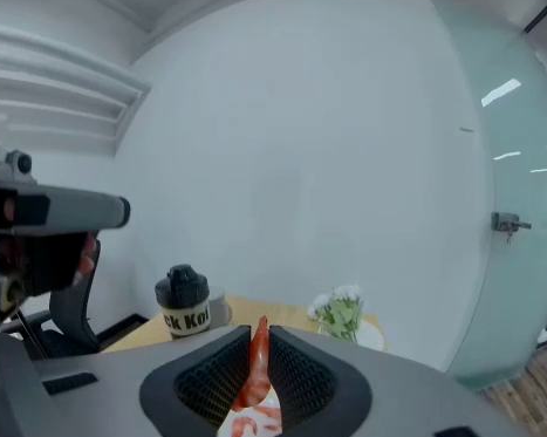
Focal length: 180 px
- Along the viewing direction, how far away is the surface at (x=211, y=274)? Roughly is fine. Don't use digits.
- Ninety-six centimetres.
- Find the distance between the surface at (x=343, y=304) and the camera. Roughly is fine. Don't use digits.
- Thirty-eight centimetres.
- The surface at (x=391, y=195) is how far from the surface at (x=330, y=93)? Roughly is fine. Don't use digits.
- Fifty-one centimetres.
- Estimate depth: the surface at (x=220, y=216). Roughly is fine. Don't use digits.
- Ninety-one centimetres.
